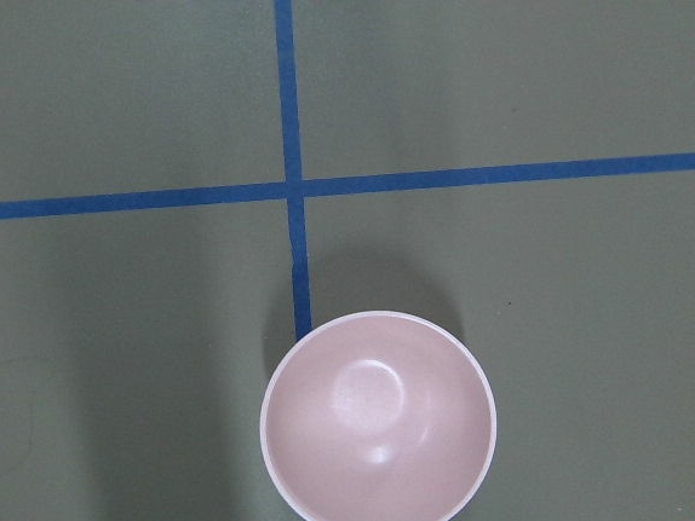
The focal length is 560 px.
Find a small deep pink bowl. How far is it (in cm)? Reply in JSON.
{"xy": [377, 424], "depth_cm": 34.2}
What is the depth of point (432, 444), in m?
0.33
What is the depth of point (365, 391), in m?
0.34
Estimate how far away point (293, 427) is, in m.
0.32
